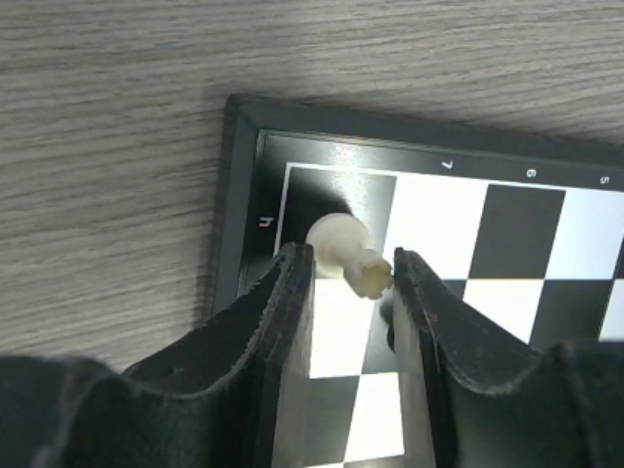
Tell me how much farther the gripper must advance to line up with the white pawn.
roughly 7 millimeters
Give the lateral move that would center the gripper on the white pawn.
3 millimeters left
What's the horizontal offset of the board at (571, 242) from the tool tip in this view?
74 millimeters right
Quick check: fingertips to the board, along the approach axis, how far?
roughly 31 millimeters
